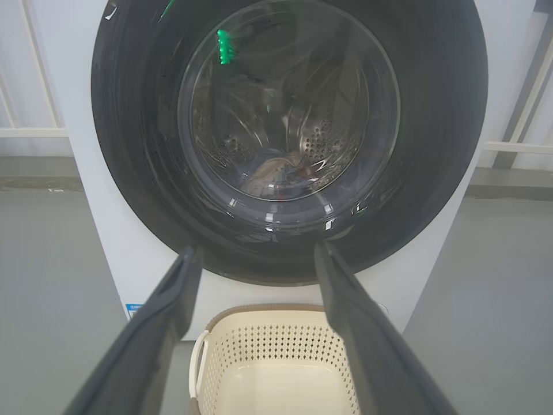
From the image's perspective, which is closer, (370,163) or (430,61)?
(430,61)

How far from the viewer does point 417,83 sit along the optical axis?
1.111 feet

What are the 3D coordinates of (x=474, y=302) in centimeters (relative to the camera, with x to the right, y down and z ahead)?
(52.8, 25.5, 75.5)

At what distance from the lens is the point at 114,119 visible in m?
0.326

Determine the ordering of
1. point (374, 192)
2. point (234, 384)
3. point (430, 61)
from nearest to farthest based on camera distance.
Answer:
point (430, 61) < point (374, 192) < point (234, 384)

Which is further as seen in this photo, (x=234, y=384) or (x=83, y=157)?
(x=234, y=384)

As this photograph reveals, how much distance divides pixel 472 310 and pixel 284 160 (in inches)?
26.05

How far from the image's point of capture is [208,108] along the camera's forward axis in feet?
1.268

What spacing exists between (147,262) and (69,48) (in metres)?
0.330

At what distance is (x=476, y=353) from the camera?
0.617 m

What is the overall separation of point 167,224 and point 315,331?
35.4cm

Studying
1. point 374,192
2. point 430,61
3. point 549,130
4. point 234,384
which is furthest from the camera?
point 549,130

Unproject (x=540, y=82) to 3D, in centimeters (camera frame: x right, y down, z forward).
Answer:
(110.9, -52.3, 114.0)

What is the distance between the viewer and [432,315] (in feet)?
2.330

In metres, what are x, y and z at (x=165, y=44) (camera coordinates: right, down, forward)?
(-0.128, -0.189, 0.310)

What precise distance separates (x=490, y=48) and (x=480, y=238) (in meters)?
0.902

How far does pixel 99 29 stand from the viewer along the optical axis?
0.291 meters

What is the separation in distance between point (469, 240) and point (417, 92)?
902mm

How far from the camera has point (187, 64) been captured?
336 millimetres

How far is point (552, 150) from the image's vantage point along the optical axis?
4.084 ft

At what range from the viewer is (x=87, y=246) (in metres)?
0.798

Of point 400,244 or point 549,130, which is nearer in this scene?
point 400,244

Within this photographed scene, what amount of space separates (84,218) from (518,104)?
186.8cm
